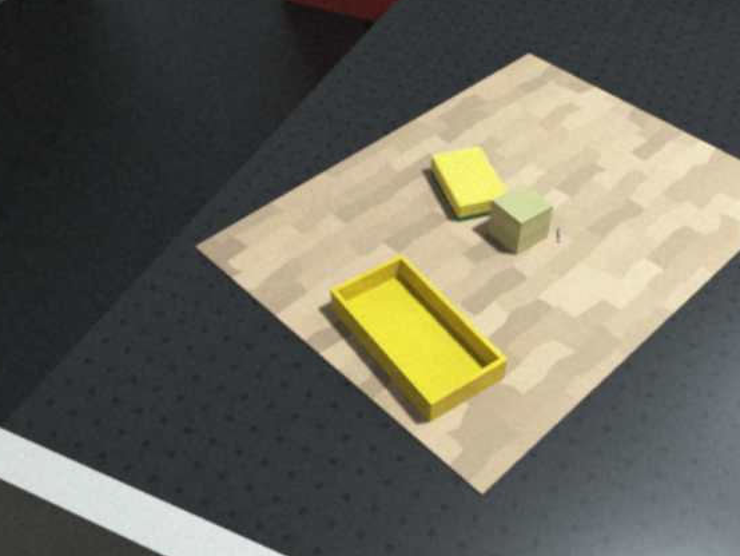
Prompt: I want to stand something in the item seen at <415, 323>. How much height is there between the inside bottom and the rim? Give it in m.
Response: 0.02 m

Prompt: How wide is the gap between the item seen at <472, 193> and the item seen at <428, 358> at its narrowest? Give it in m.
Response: 0.10 m

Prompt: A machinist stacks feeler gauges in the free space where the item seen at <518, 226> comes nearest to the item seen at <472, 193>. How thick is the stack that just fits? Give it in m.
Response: 0.01 m

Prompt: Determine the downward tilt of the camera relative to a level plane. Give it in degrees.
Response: 46°

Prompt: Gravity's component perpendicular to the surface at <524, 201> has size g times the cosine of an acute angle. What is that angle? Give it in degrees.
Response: 0°

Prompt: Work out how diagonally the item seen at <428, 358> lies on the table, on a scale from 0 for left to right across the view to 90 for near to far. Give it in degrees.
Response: 56°

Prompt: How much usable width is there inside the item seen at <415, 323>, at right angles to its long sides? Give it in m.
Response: 0.08 m

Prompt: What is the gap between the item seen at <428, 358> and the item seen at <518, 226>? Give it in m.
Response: 0.11 m

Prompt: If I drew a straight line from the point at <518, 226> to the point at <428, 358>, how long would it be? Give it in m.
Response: 0.18 m

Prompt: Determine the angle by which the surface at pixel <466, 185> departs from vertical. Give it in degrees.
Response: 90°

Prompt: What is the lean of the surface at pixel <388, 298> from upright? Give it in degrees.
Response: 90°

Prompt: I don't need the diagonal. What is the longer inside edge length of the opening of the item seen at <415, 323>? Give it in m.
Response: 0.16 m

